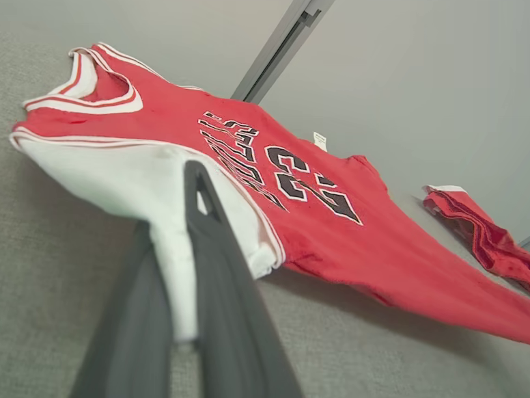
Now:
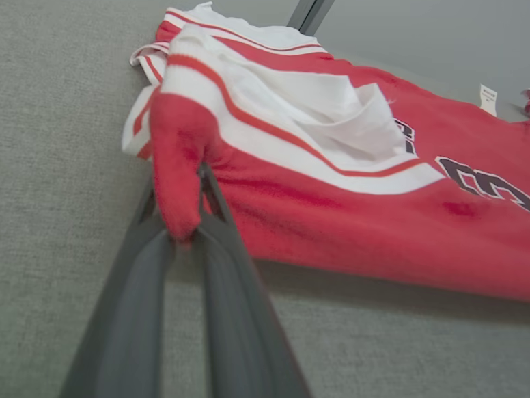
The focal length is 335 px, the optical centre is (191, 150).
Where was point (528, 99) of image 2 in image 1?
[426, 194]
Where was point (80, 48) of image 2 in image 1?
[3, 86]
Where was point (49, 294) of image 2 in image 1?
out of view
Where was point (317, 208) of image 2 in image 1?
hidden
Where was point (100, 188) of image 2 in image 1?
out of view
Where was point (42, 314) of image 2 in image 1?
out of view
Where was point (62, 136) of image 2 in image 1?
out of view
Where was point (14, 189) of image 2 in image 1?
out of view
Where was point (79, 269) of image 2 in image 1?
out of view
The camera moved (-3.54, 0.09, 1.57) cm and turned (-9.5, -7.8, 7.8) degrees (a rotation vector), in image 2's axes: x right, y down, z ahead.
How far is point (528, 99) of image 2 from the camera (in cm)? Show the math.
Match in image 1: (426, 194)
Lens distortion: too large to triangulate
Depth by eye: about 46.6 cm
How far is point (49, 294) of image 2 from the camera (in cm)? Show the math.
Match in image 1: out of view, so can't triangulate
Depth by eye: about 12.6 cm
